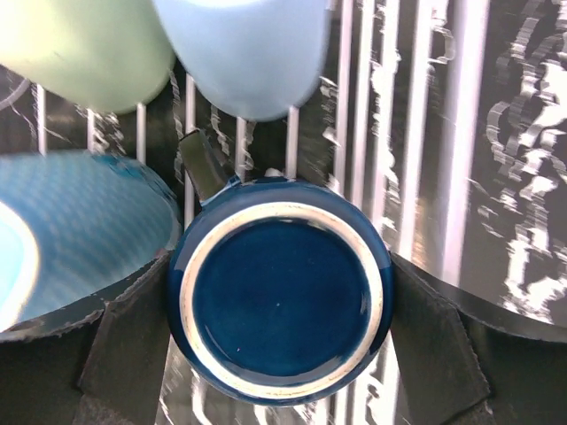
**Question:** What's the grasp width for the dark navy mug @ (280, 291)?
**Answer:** 3.0 in.

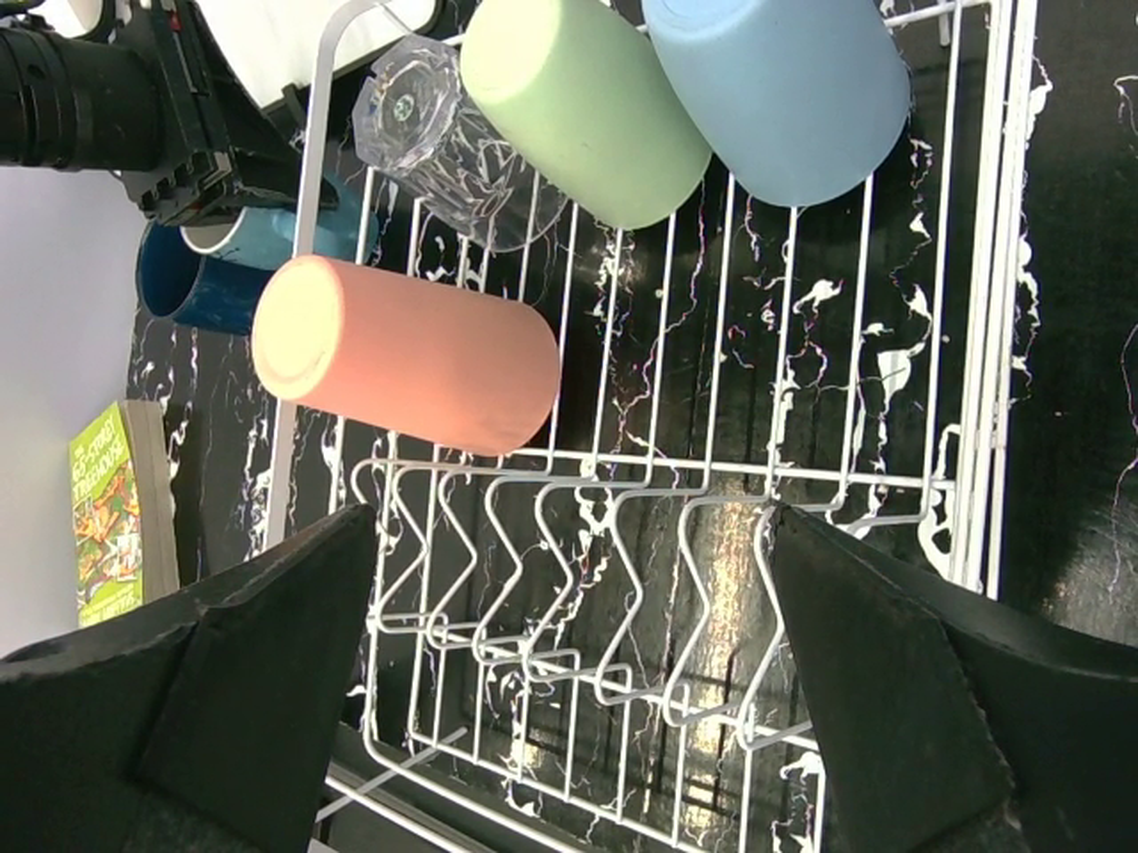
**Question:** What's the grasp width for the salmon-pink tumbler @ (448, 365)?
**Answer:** 2.6 in.

